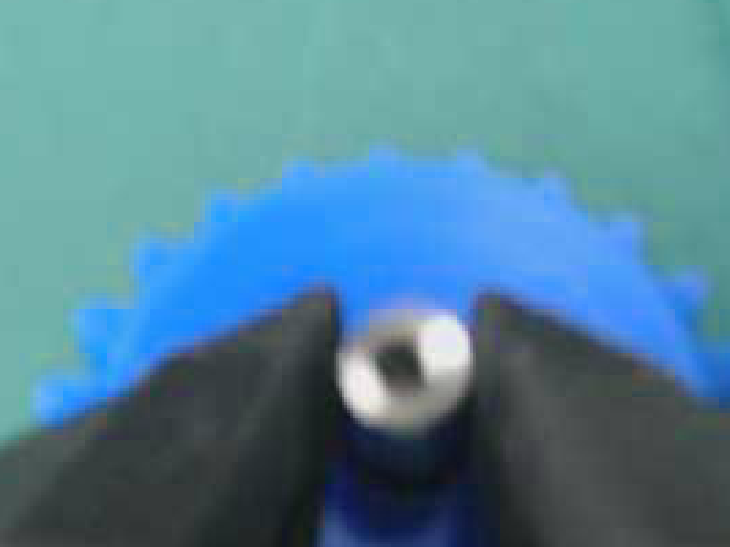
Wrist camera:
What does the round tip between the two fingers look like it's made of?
It looks like shiny metal.

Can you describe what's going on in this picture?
Two dark gripper fingers come in from the lower corners, on either side of a shiny silver ring-shaped tip with a dark center. Behind them is a bright blue toothed wheel against a plain green-teal background. The whole image is quite blurry.

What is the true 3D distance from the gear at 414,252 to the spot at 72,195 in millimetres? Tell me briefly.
The estimated distance from the spot at 72,195 to the gear at 414,252 is 66 mm.

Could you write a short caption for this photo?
A robot gripper's view of a metal-tipped part in front of a blue gear.

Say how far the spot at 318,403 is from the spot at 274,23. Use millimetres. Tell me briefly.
Taking depth into account, the spot at 318,403 and the spot at 274,23 are 106 mm apart.

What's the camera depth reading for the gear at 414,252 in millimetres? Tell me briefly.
The gear at 414,252 is at a depth of 179 mm.

